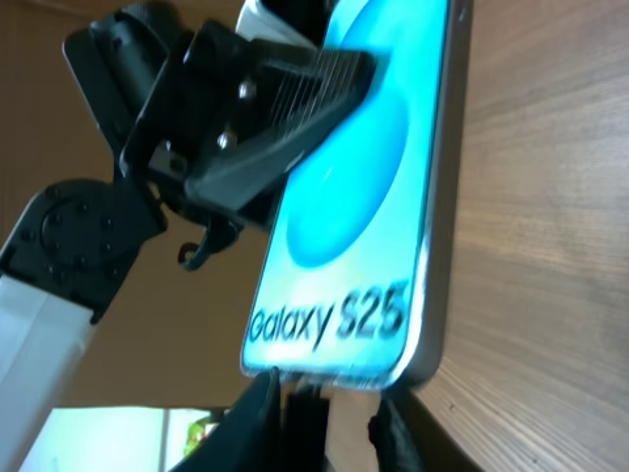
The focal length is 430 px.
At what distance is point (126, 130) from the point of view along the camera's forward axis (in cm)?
23.3

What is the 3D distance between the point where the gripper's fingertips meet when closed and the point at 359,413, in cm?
59.1

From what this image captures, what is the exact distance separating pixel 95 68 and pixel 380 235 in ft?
0.703

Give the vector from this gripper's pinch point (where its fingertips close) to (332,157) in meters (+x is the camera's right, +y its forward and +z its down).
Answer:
(0.002, 0.023, -0.056)

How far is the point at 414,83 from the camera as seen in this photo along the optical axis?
0.095 metres

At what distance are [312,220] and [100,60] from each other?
0.612 ft

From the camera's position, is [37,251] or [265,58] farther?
[37,251]

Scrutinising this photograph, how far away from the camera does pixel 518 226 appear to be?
371 millimetres

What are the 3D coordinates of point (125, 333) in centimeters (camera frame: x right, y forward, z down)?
(-34.6, 79.0, 17.9)

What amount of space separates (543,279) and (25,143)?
2.411ft

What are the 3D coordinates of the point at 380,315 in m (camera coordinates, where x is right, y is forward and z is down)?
(0.012, 0.076, 0.014)

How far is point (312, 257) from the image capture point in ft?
0.345

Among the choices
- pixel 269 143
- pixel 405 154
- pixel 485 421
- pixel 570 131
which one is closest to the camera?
pixel 405 154

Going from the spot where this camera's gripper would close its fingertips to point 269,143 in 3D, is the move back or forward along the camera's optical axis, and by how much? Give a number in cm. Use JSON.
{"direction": "forward", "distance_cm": 4.2}

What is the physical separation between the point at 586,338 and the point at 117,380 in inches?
30.40

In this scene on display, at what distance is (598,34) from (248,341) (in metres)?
0.353

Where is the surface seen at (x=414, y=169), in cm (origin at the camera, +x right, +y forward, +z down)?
(2.0, 8.3, -1.3)

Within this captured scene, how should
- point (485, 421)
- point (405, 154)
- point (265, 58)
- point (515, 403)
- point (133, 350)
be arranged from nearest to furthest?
point (405, 154)
point (265, 58)
point (515, 403)
point (485, 421)
point (133, 350)

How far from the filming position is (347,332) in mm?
83

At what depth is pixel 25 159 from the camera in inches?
26.31

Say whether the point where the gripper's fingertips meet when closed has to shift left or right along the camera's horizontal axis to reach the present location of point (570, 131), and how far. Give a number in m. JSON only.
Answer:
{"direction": "right", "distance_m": 0.200}

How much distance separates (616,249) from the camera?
284 mm

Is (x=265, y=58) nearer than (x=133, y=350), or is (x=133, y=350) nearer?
(x=265, y=58)

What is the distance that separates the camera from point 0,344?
228 mm

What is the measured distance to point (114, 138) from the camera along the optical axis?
230 mm

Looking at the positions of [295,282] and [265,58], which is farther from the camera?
[265,58]

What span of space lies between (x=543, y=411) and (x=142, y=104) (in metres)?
0.361
